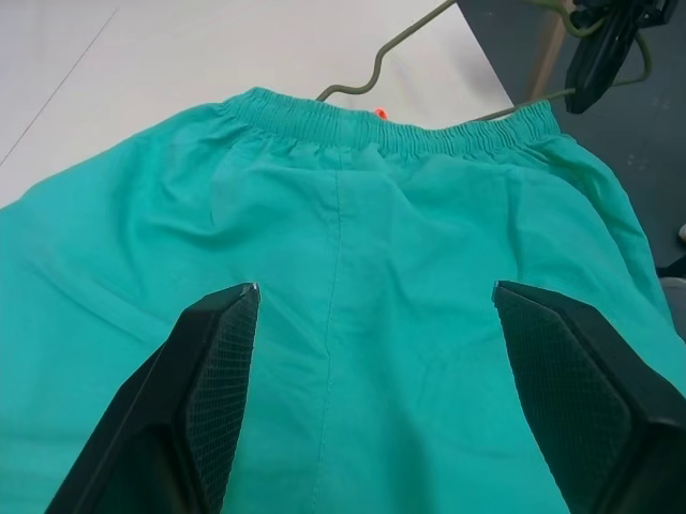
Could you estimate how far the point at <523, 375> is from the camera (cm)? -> 9.0 cm
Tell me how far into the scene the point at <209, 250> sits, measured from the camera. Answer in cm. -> 22.2 cm
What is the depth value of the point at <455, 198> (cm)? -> 22.6 cm
